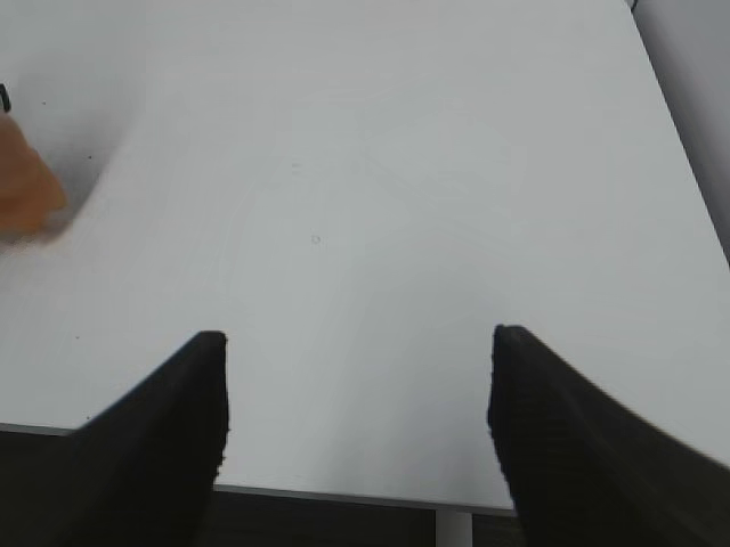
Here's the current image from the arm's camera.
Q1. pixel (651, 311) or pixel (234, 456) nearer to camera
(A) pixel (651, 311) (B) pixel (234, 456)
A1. B

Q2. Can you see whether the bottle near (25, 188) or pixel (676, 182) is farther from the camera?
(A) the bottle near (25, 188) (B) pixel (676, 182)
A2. B

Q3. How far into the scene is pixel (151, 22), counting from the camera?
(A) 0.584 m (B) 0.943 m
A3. A

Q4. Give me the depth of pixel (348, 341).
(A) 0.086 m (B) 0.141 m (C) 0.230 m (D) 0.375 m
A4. D

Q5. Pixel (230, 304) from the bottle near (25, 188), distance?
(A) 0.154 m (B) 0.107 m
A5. A

